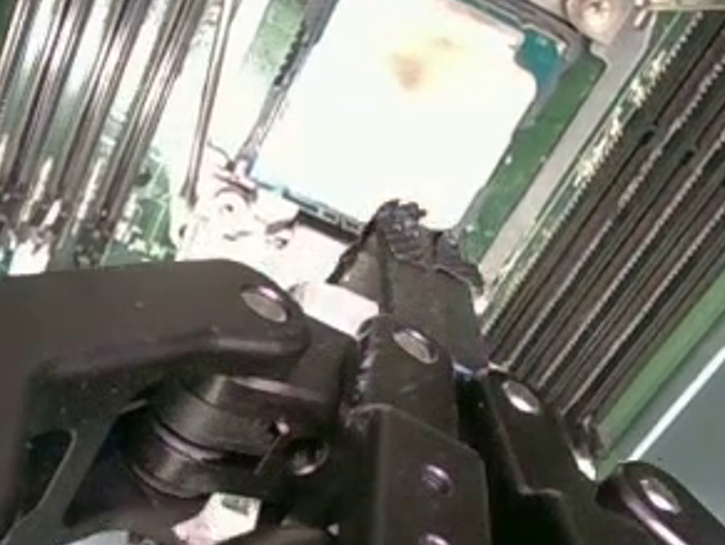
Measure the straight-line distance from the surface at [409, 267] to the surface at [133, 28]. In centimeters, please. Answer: Approximately 8.4cm
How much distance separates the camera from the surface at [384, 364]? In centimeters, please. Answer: Approximately 11.6cm
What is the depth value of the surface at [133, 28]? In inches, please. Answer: Approximately 7.7in
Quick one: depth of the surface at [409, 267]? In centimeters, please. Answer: Approximately 15.0cm
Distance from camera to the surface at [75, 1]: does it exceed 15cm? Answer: Yes
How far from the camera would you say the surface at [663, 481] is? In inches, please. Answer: Approximately 4.8in
